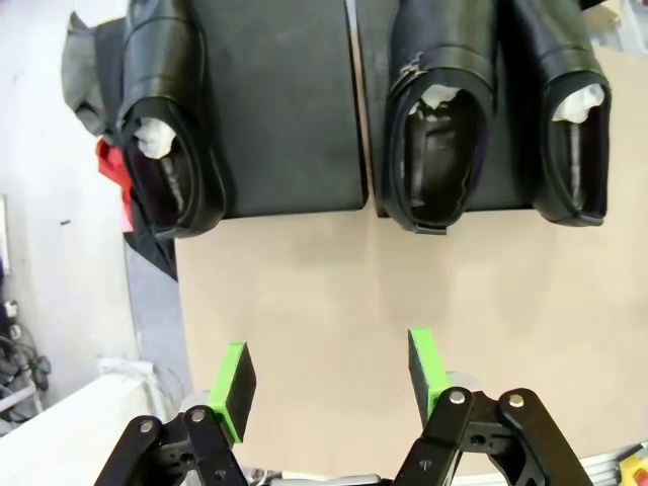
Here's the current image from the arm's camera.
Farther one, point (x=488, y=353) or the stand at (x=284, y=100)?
point (x=488, y=353)
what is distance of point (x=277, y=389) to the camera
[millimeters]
462mm
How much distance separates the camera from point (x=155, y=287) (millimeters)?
1495mm
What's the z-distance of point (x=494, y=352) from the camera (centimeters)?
41.1cm
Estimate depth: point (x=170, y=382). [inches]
61.0in
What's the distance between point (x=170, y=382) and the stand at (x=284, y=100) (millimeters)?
1604mm
